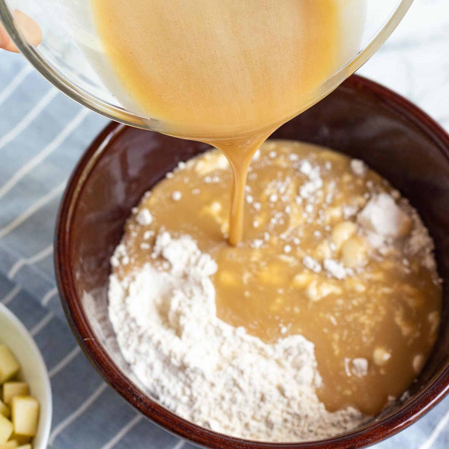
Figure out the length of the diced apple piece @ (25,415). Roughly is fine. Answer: ~0.02 m.
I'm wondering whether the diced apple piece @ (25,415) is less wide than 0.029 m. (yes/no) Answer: Yes.
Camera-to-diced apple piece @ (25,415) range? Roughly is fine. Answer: ~0.41 m.
